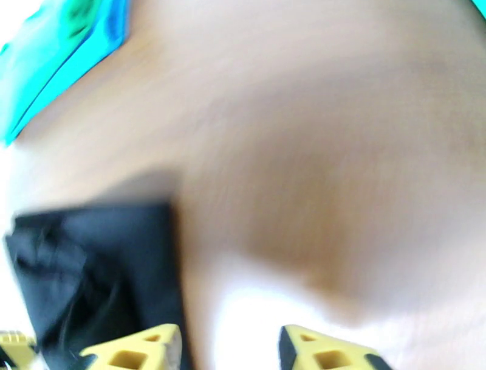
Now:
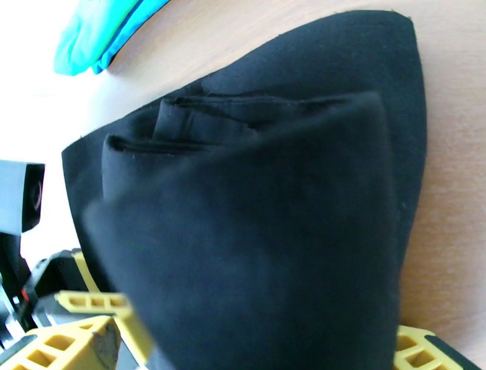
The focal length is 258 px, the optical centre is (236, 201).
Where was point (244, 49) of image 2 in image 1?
[102, 177]
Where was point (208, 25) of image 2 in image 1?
[83, 145]
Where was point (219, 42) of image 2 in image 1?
[89, 164]
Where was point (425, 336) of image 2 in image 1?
on the gripper
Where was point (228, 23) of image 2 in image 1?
[95, 149]
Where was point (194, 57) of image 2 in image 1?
[75, 170]
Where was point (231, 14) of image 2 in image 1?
[96, 141]
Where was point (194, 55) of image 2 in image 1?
[75, 168]
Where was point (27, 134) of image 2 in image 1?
out of view
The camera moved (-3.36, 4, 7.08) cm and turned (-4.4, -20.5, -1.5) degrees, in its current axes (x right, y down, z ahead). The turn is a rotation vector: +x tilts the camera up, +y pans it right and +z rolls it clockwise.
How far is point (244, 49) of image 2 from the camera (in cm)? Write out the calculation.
Same point in image 1: (102, 177)
Lens distortion: too large to triangulate
Depth ≈ 10.2 cm
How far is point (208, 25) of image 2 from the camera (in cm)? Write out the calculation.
Same point in image 1: (83, 145)
Lens distortion: too large to triangulate
Depth ≈ 11.6 cm
